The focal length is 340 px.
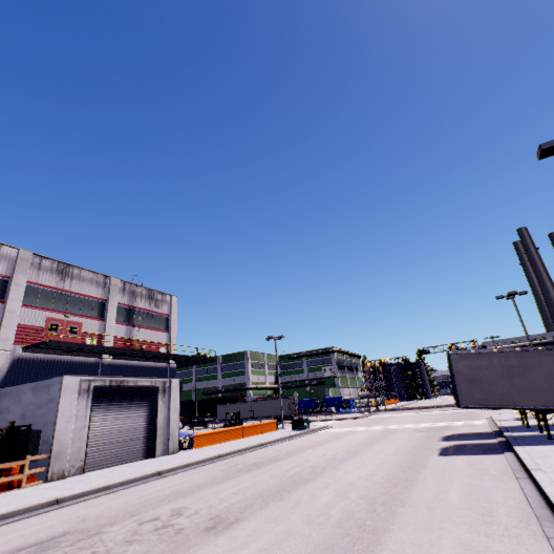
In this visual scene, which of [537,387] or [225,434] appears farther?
[225,434]

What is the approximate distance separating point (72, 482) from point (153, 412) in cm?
742

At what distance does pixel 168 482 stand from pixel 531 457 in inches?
567

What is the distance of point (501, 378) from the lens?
680 inches

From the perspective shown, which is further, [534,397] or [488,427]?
[488,427]

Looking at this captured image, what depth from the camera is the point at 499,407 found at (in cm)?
1700

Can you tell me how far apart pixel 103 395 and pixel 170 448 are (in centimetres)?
631

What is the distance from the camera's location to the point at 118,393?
21404 mm

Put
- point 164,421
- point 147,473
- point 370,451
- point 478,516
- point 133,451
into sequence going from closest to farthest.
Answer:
point 478,516
point 147,473
point 370,451
point 133,451
point 164,421

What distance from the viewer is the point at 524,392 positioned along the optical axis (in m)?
16.7

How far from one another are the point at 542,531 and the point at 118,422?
20.8 meters

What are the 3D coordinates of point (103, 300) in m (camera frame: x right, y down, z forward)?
(-15.98, 2.09, 30.54)

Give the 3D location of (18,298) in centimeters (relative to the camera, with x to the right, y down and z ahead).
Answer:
(-1888, 151, 2409)

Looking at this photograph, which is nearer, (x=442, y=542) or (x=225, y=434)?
(x=442, y=542)

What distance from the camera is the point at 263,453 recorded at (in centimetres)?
2198

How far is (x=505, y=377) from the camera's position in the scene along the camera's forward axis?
17.2 metres

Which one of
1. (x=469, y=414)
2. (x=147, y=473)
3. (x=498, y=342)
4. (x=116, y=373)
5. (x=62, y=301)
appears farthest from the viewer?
(x=498, y=342)

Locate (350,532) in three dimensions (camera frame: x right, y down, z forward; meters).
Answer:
(1.63, 5.67, 7.95)

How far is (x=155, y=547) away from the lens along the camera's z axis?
8.08 meters

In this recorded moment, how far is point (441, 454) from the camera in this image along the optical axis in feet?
53.2

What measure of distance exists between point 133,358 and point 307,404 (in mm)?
47752

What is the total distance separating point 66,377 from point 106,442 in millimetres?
4805

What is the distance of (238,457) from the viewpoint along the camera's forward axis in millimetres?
21142
